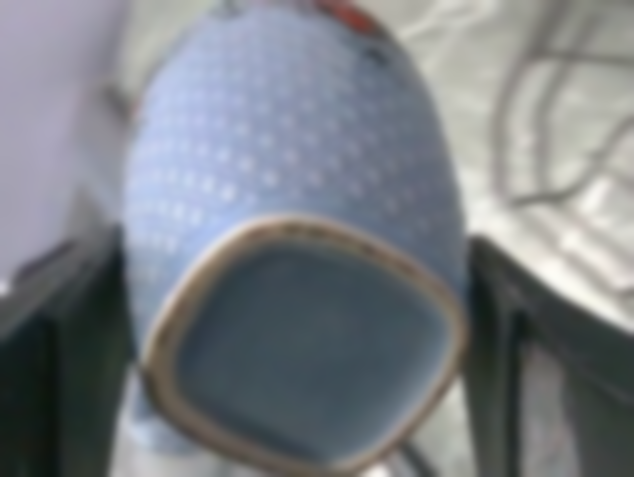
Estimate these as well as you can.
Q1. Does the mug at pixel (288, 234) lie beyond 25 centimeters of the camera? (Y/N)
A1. N

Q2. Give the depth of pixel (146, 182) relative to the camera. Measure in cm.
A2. 12.8 centimeters

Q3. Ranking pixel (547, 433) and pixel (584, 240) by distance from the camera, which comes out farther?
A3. pixel (584, 240)

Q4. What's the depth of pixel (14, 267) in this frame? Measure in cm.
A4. 91.6 centimeters

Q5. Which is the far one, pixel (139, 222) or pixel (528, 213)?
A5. pixel (528, 213)

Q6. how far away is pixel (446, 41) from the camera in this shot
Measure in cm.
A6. 45.0 centimeters

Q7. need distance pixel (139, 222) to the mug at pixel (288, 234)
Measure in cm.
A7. 3.1 centimeters

